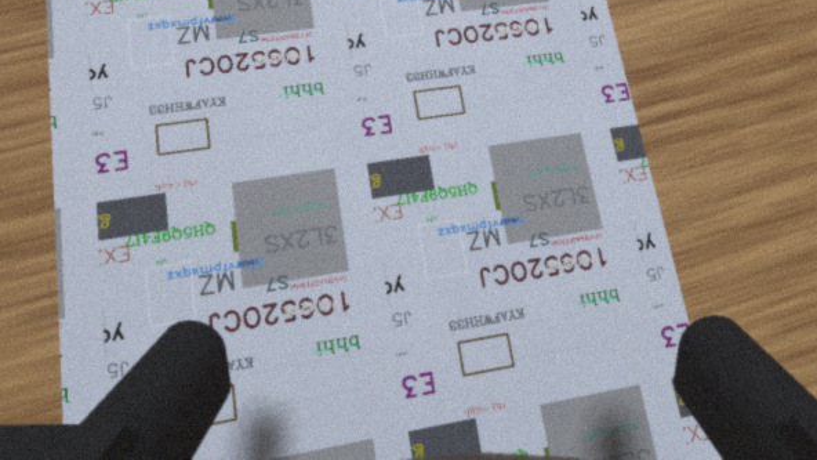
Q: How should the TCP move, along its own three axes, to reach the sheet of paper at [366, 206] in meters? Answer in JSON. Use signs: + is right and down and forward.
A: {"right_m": -0.028, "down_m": -0.011, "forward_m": 0.080}
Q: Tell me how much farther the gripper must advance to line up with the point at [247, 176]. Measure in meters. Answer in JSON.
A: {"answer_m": 0.083}
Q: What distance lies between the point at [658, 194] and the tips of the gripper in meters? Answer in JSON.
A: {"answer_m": 0.121}
